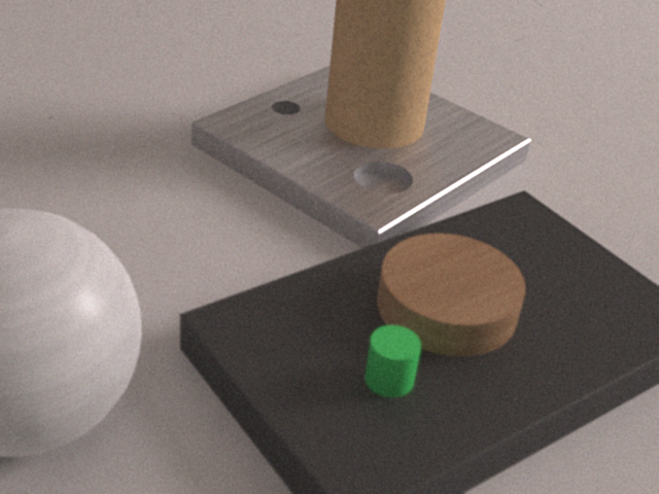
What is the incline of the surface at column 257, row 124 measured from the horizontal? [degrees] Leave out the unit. 0
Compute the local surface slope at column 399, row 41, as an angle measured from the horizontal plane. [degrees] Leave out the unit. 90
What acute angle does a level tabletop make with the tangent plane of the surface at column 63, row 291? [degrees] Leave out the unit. 37
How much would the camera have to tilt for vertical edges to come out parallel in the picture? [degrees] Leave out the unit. 37
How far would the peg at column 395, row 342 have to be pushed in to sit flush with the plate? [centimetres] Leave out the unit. 1.3
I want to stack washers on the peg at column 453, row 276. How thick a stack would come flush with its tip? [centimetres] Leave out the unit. 1.1
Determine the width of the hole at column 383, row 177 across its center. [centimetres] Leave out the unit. 2.0
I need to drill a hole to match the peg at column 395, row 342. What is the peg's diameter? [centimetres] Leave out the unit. 1.2
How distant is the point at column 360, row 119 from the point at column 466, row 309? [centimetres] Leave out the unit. 10.6
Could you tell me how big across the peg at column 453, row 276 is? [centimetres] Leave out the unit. 3.9
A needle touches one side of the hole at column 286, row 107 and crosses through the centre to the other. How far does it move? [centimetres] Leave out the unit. 1.1
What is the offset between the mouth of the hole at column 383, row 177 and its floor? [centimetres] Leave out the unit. 0.4
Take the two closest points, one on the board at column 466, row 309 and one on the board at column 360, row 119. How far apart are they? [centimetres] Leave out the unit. 0.7
